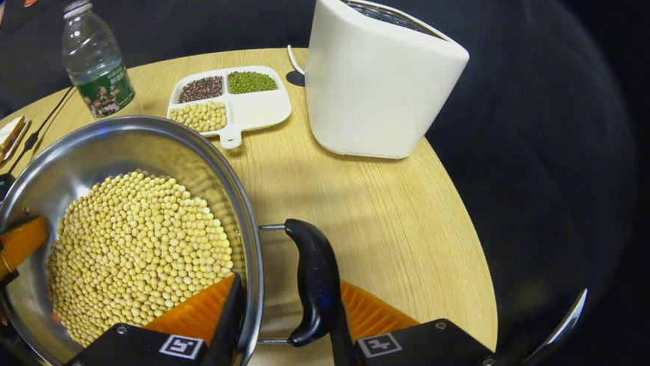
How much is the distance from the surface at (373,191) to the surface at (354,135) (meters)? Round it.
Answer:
0.07 m.
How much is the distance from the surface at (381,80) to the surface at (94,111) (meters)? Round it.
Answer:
0.30 m.
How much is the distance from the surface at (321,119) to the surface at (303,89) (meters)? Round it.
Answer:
0.14 m.
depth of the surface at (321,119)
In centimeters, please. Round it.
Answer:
25 cm.
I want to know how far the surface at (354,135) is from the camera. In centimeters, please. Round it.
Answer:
25 cm.
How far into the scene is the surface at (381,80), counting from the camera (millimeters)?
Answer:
197 mm.
